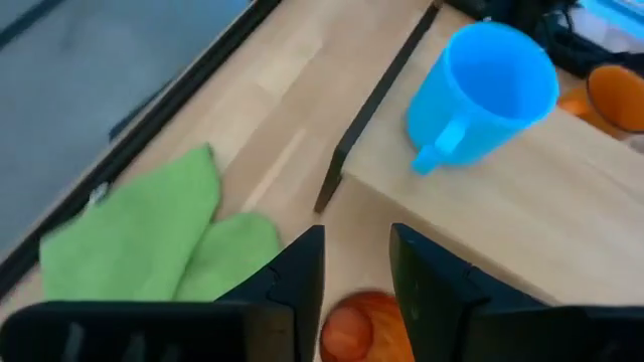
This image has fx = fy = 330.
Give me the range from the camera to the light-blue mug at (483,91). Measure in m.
0.286 m.
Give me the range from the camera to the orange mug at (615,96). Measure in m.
0.491 m.
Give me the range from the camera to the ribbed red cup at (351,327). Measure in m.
0.377 m.
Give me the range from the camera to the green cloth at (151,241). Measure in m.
0.364 m.
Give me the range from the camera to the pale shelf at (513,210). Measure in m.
0.304 m.
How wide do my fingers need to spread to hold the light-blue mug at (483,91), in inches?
3.2 in.
